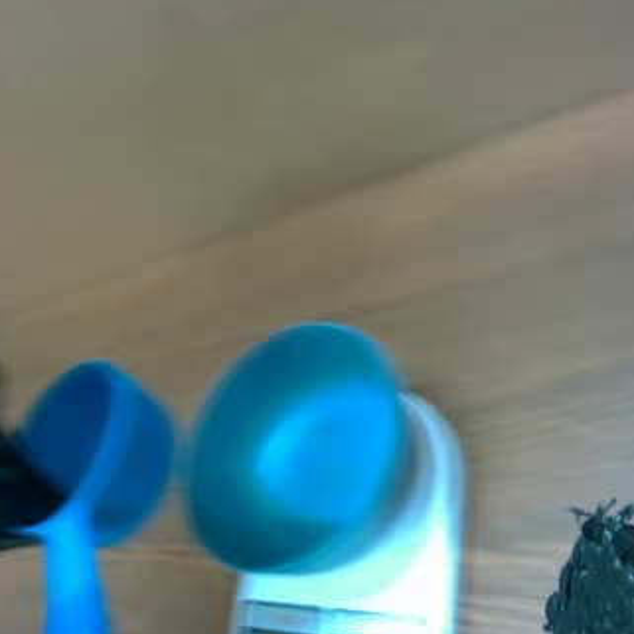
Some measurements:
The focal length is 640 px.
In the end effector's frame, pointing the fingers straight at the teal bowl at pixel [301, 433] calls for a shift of 26 mm to the right and 209 mm down.
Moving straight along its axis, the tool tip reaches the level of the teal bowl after 329 mm.
